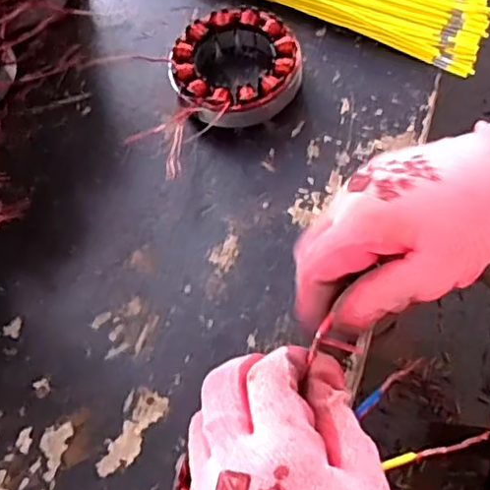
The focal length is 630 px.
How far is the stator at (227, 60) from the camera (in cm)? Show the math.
Endpoints: (168, 67), (302, 67)
True span ≈ 9.3 cm
Apparent span = 302 - 168 = 134 px
Depth = focal length × true span / apparent span = 630 × 9.3 / 134 = 43.7 cm
